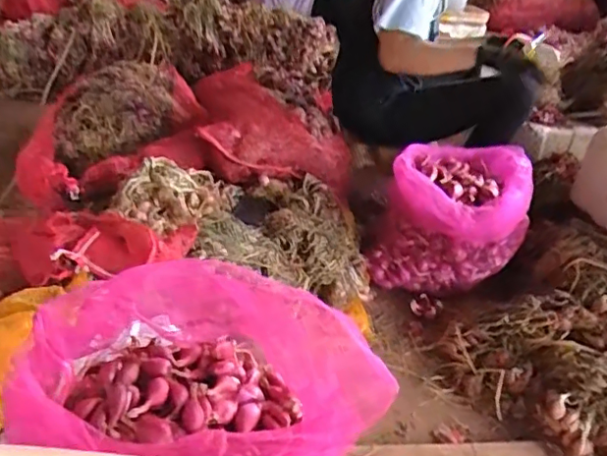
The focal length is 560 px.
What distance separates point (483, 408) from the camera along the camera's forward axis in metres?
1.10

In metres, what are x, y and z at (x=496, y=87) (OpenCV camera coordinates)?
(0.555, -0.403, 1.608)

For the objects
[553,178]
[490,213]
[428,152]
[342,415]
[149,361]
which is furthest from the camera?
[553,178]

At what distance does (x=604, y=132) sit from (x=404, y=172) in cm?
59.9

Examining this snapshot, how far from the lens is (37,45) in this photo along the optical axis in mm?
1711

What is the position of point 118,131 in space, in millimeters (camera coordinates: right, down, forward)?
(-483, -252, 1457)

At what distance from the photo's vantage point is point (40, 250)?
1.04m

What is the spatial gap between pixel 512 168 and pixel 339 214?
445mm

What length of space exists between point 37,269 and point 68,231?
107 millimetres

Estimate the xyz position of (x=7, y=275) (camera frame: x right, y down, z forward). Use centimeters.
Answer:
(-54.0, 8.7, 101.8)

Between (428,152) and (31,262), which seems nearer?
(31,262)

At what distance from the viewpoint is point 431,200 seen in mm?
1254

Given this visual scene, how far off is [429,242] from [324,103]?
0.67 meters

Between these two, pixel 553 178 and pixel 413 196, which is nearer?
pixel 413 196

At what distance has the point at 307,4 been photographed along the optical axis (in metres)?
2.73

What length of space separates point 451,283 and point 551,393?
1.068 ft

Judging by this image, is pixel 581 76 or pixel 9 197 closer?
pixel 9 197

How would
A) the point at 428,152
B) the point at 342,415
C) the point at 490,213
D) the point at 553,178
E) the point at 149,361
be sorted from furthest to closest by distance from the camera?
the point at 553,178, the point at 428,152, the point at 490,213, the point at 149,361, the point at 342,415

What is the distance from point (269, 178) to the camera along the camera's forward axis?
1.41m

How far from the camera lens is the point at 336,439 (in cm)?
41.1

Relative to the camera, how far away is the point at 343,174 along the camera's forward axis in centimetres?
153.5

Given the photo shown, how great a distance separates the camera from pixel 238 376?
605 millimetres

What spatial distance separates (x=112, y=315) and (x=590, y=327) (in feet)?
3.25
